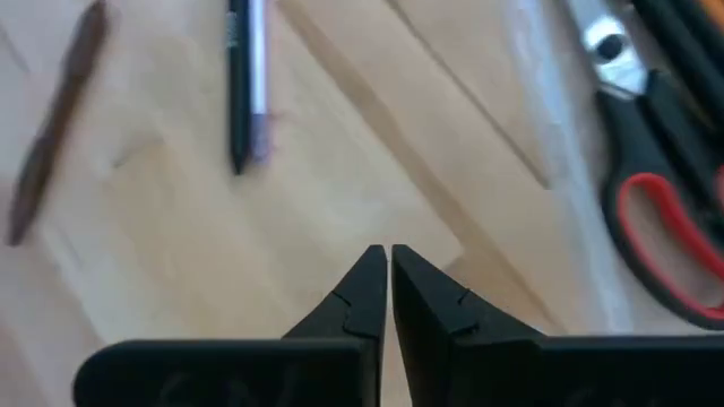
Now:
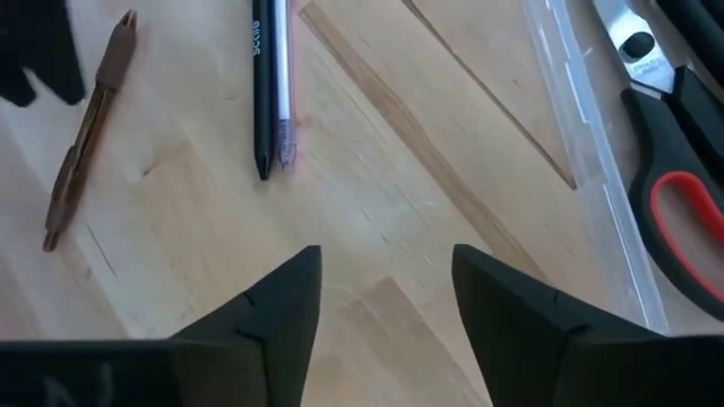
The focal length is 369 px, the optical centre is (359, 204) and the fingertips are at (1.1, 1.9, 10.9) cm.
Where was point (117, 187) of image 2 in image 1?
[85, 179]
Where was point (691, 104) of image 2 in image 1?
[661, 107]
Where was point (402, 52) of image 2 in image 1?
[380, 48]
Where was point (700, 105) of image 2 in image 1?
[669, 108]
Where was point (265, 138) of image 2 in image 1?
[239, 133]
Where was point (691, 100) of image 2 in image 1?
[661, 102]
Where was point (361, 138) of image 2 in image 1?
[336, 134]
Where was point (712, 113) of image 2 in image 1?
[680, 116]
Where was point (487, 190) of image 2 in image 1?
[461, 188]
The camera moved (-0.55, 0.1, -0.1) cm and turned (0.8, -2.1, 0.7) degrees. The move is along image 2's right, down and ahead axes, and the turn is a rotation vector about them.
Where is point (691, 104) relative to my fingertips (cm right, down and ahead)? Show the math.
Match in image 1: (661, 107)
Lens distortion: small
Without the rotation = (661, 107) rotated by (-0.8, 2.1, -0.7) degrees = (682, 106)
Shift in x = 682 - 691 = -9 px, too small to triangulate
Depth by eye: about 14.4 cm
Right of the camera: about 13.1 cm
Down from the camera: about -4.0 cm
From the fingertips = (right, down, depth) - fingertips = (13.1, -4.0, 14.4) - (1.1, 1.9, 10.9) = (12.0, -5.9, 3.5) cm
Between the fingers? no
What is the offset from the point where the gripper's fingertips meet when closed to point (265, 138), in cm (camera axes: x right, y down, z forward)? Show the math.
Match in image 1: (239, 133)
Lens distortion: small
Without the rotation = (239, 133) rotated by (-0.8, 2.1, -0.7) degrees = (253, 140)
Shift in x = 253 - 265 = -12 px
Pixels from centre = 253 - 359 = -106 px
Depth = (focal length * move right - pixels from centre * move ahead) / shift = (369 * (-0.55) - (-106) * (-0.1)) / (-12) = (-202.95 - 10.6) / (-12) = -213.55 / (-12) = 17.8 cm
Right of the camera = (x - centre x) * depth / focal length = (265 - 359) * 17.8 / 369 = -4.5 cm
Down from the camera = (y - centre y) * depth / focal length = (138 - 204) * 17.8 / 369 = -3.2 cm
From the fingertips = (right, down, depth) - fingertips = (-4.5, -3.2, 17.8) - (1.1, 1.9, 10.9) = (-5.6, -5.1, 6.9) cm
Between the fingers? no
